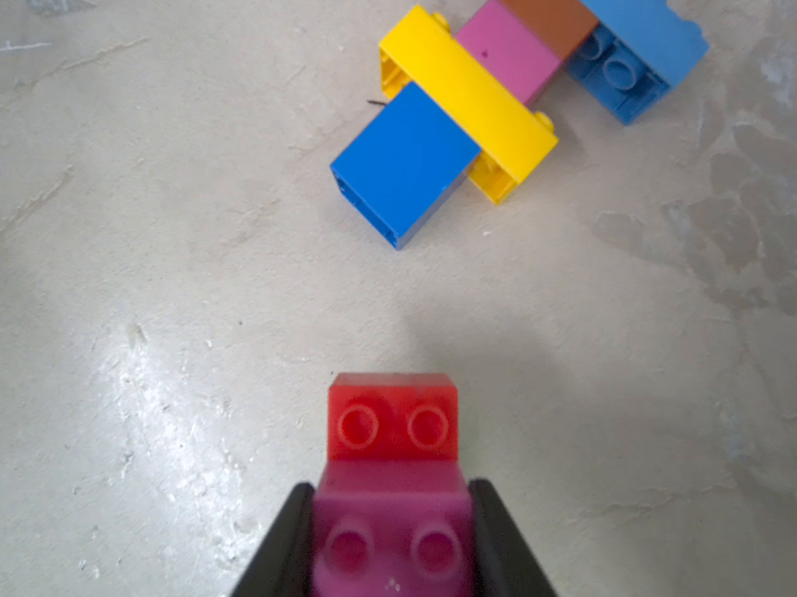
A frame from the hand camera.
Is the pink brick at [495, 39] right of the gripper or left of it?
Right, I think.

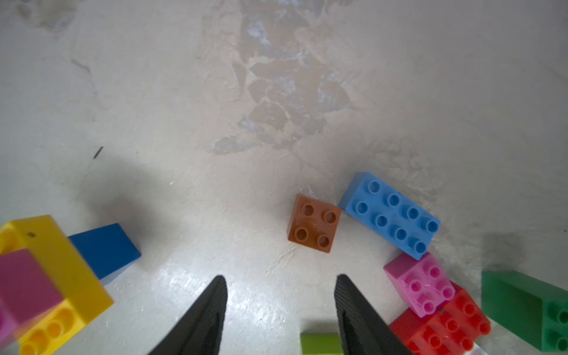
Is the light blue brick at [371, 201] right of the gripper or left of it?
Right, I think.

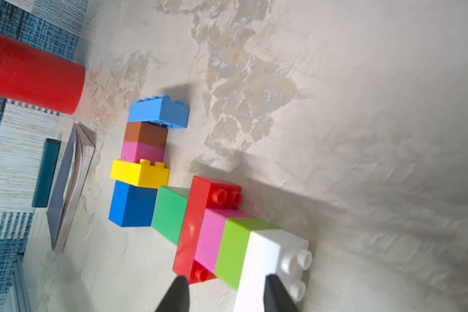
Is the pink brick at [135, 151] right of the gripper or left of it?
Left, I think.

